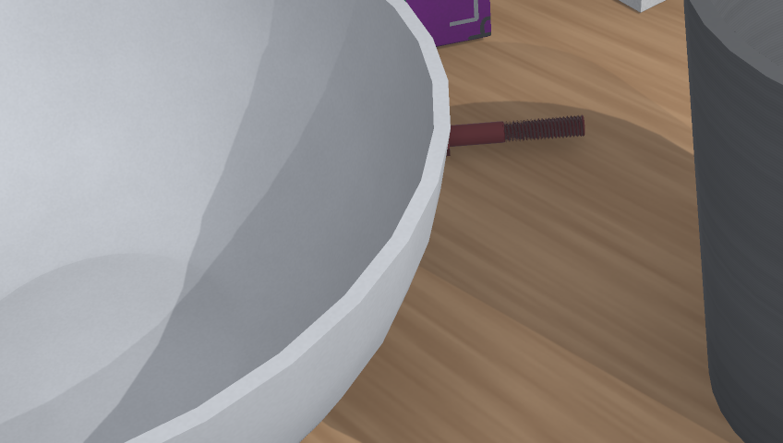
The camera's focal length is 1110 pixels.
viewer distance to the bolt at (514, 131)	0.297 meters
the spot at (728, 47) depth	0.160 meters
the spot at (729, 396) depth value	0.221 meters
